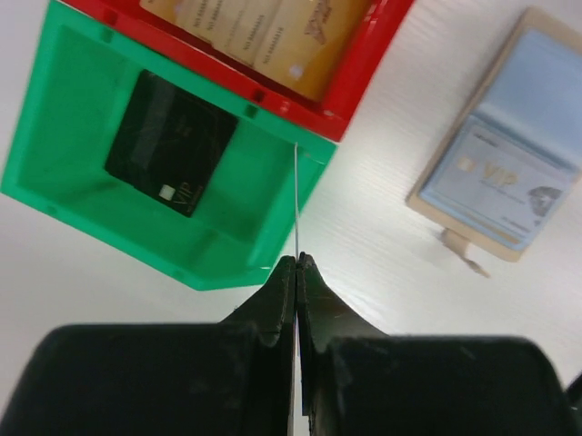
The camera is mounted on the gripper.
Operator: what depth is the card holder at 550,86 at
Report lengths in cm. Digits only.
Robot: 24.7
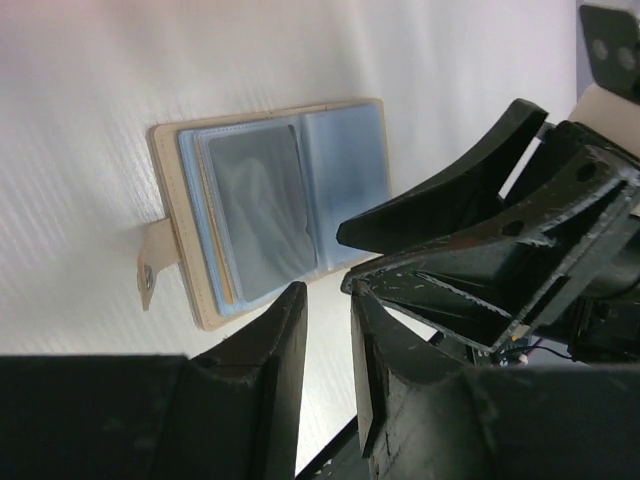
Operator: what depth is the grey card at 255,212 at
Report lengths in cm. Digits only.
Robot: 20.9
